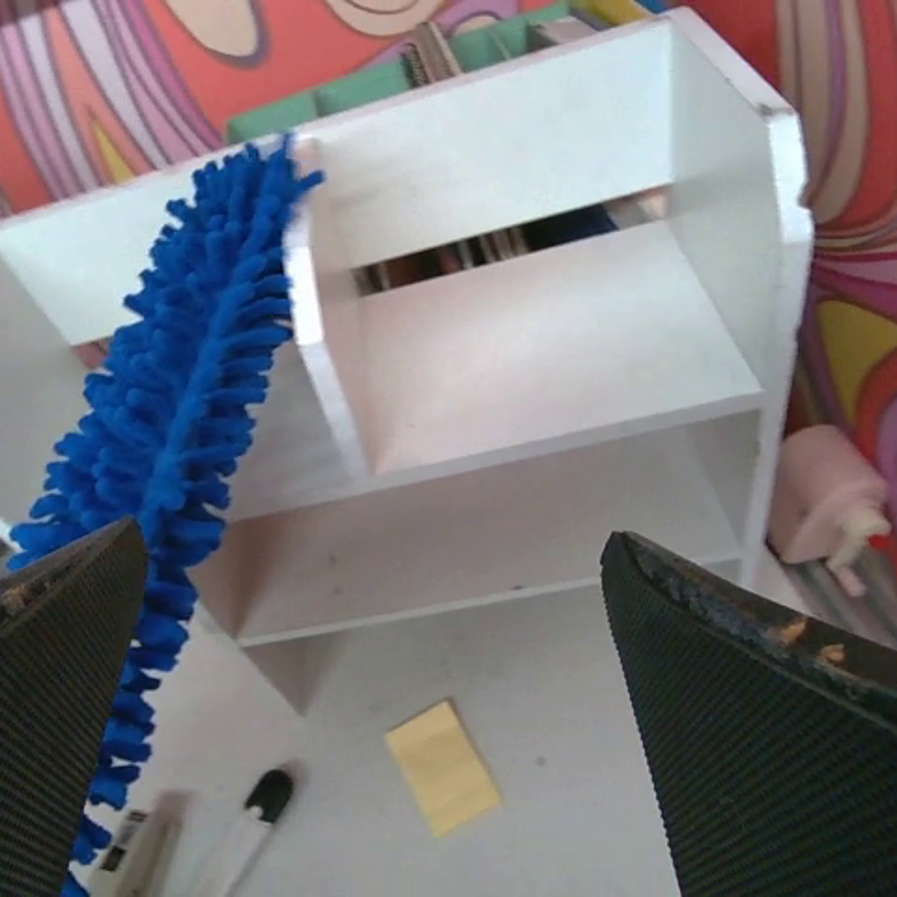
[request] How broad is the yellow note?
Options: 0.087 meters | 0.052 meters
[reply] 0.052 meters
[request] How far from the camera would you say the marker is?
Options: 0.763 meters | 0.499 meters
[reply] 0.499 meters
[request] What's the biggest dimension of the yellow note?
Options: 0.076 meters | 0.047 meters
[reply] 0.076 meters
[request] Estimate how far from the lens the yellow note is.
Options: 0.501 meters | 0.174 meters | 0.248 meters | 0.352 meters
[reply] 0.501 meters
